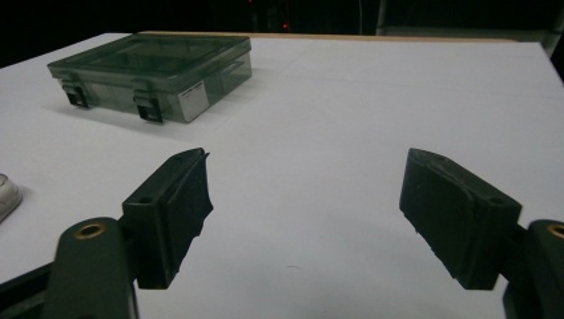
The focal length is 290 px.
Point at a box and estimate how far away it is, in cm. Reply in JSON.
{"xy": [157, 76], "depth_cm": 25.2}
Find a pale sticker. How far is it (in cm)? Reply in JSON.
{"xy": [194, 103], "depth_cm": 27.7}
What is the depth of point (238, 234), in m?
0.17
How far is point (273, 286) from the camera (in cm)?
14.1
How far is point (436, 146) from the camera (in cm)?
21.6
